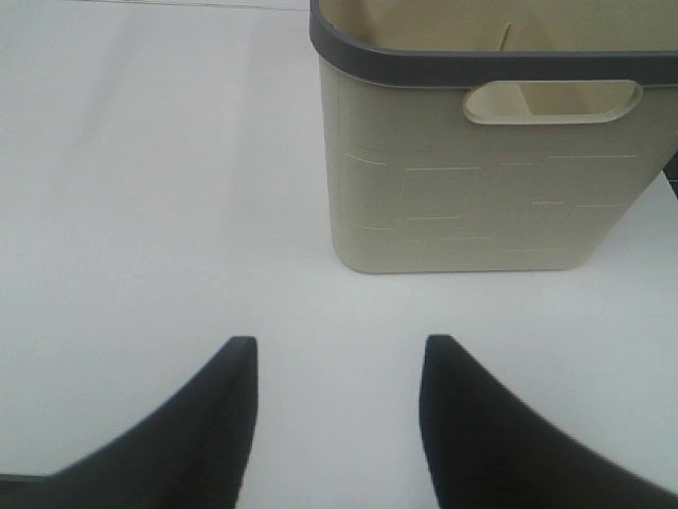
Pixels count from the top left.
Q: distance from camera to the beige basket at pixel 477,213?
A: 32.8 cm
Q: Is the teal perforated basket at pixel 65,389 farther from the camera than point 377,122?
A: Can't see any teal perforated basket
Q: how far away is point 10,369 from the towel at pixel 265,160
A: Not in the image
